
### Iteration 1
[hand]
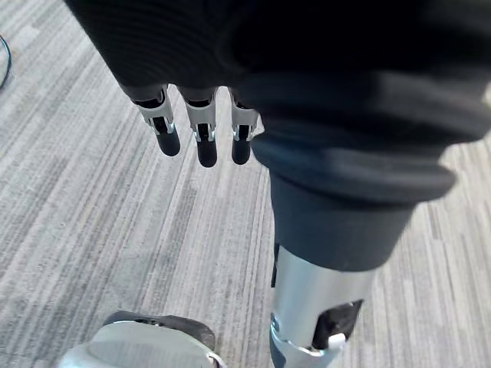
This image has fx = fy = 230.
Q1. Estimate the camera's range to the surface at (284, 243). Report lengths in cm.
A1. 7.3 cm


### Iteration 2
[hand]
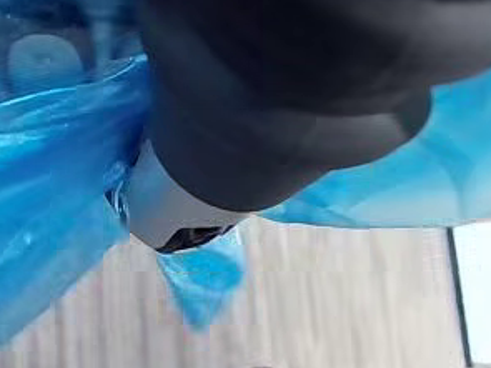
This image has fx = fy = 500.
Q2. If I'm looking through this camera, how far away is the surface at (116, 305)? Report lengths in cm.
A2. 86.2 cm

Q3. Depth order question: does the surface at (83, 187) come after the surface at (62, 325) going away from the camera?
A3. no

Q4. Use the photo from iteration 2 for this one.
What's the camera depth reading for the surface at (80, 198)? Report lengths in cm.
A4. 12.2 cm

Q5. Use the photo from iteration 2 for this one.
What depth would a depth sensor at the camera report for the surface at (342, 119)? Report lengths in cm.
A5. 6.9 cm

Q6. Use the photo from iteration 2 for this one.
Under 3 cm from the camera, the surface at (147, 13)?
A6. no

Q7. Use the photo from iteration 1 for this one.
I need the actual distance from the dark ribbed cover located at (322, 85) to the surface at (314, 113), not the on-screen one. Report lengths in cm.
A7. 0.6 cm

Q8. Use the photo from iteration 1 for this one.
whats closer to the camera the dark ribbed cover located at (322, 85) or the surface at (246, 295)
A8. the dark ribbed cover located at (322, 85)

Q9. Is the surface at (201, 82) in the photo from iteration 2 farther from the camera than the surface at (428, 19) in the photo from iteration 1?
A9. yes

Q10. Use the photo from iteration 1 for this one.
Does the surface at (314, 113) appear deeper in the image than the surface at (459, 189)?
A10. no

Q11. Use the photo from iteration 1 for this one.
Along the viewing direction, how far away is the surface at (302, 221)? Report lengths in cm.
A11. 6.5 cm

